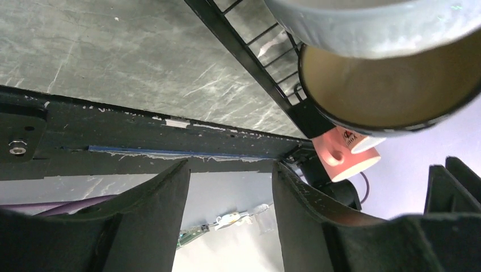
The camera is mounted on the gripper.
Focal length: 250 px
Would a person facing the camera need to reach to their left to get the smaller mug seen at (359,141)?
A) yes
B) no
A
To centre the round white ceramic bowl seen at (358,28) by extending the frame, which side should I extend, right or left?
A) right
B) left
A
